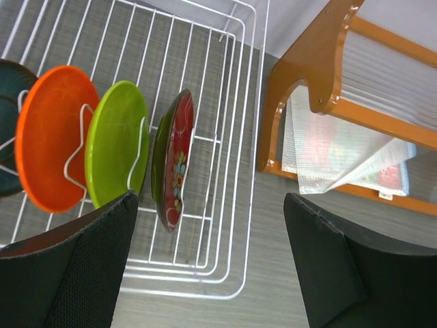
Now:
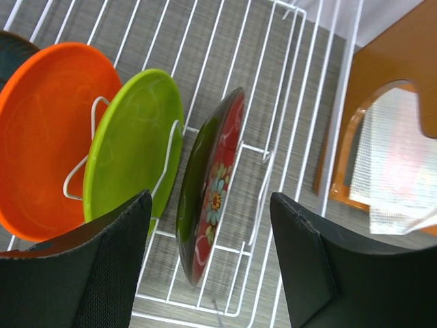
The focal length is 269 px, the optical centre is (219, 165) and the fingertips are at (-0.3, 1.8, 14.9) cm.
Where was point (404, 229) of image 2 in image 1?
[324, 189]
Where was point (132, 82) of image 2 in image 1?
[109, 93]
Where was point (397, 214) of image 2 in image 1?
[318, 178]
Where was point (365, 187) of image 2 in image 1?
[293, 160]
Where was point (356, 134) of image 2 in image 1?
[281, 122]
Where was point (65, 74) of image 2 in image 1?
[60, 88]
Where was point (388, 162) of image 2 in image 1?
[307, 141]
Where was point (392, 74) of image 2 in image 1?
[296, 75]
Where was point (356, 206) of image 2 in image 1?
[288, 175]
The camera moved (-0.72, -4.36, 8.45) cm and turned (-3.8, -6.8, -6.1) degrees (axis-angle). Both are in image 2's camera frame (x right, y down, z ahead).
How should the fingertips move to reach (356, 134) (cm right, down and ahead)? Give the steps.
Same point in image 1: (281, 122)
Lens distortion: small
Without the rotation = (281, 122) rotated by (3.8, 6.8, 6.1) degrees = (322, 111)
Disparity in x = 322 - 356 = -34 px
Pixels from centre = 322 - 219 = 103 px
Depth = (focal length * move right - pixels from centre * move ahead) / disparity = (269 * (-0.72) - 103 * 8.45) / (-34) = (-193.68 - 870.35) / (-34) = -1064.03 / (-34) = 31.3 cm
Right of the camera: about 16.2 cm
Down from the camera: about -3.6 cm
Offset = (right, down, depth) - fingertips = (16.2, -3.6, 31.3) - (-0.3, 1.8, 14.9) = (16.5, -5.4, 16.4) cm
Between the fingers? no
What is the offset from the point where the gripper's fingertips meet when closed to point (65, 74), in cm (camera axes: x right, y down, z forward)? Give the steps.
Same point in image 1: (60, 88)
Lens distortion: small
Without the rotation = (60, 88) rotated by (3.8, 6.8, 6.1) degrees = (107, 59)
Disparity in x = 107 - 65 = 42 px
Pixels from centre = 107 - 219 = -112 px
Depth = (focal length * move right - pixels from centre * move ahead) / disparity = (269 * (-0.72) - (-112) * 8.45) / 42 = (-193.68 - (-946.4)) / 42 = 752.72 / 42 = 17.9 cm
Right of the camera = (x - centre x) * depth / focal length = (65 - 219) * 17.9 / 269 = -10.2 cm
Down from the camera = (y - centre y) * depth / focal length = (74 - 165) * 17.9 / 269 = -6.1 cm
Offset = (right, down, depth) - fingertips = (-10.2, -6.1, 17.9) - (-0.3, 1.8, 14.9) = (-9.9, -7.9, 3.0) cm
Between the fingers? no
